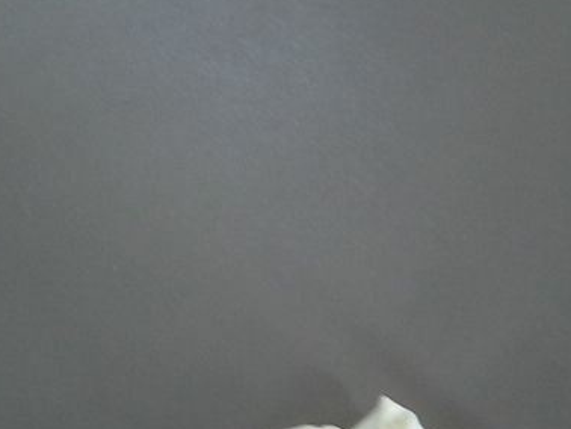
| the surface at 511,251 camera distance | 10.1 inches |
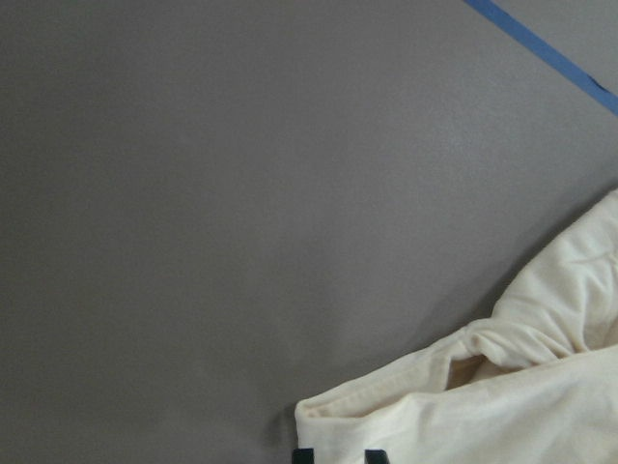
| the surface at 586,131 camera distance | 9.1 inches |
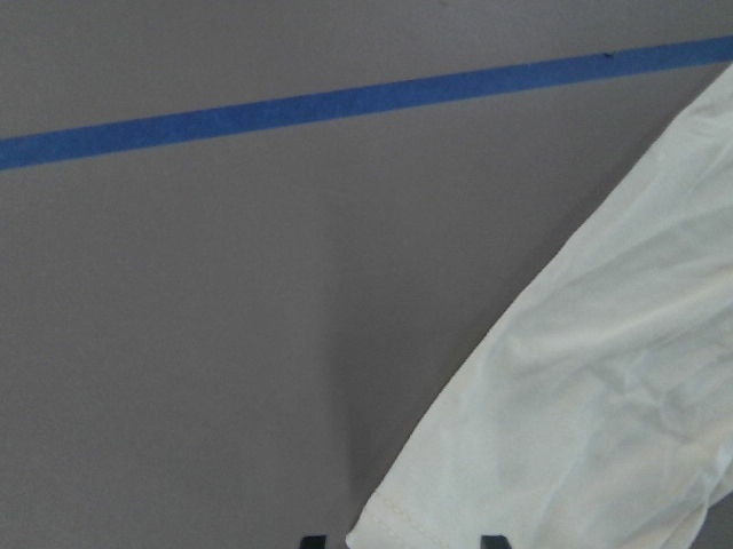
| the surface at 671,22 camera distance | 8.2 inches |
